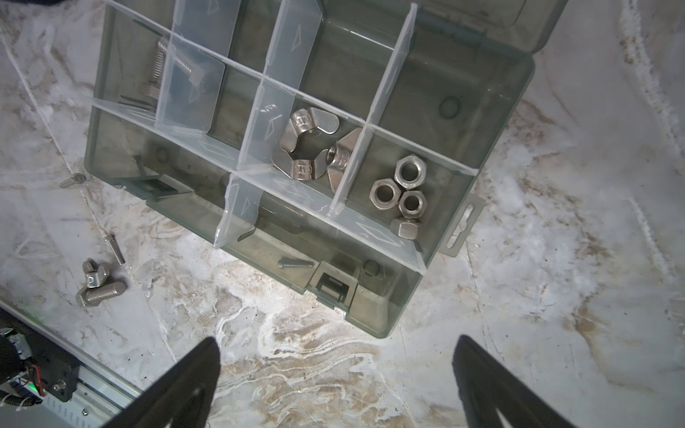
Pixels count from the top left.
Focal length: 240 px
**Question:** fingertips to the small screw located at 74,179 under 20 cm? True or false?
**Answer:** False.

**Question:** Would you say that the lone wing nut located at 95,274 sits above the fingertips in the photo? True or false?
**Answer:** True.

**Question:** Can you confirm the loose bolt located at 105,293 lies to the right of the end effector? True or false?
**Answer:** False.

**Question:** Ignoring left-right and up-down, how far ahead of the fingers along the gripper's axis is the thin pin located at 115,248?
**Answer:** About 17.8 cm along the axis.

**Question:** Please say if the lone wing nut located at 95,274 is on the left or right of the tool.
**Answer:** Left, as far as I can tell.

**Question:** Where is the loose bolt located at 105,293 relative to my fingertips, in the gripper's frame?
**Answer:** The gripper should go 27.3 cm left, 12.0 cm down and 15.6 cm forward.

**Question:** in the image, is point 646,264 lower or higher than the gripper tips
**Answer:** In the image, point 646,264 appears higher than the gripper tips.

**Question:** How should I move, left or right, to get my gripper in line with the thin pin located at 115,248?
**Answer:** Looks like left.

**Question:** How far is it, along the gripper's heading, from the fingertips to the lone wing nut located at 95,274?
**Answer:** 16.4 cm along the approach axis.

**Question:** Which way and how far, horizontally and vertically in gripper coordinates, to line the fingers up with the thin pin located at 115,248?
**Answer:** To center the thin pin located at 115,248 on the tool axis, the gripper moves 26.1 cm left and 7.6 cm down.

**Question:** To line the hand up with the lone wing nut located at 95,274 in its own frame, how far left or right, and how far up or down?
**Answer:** Shift 28.4 cm left and 10.1 cm down.

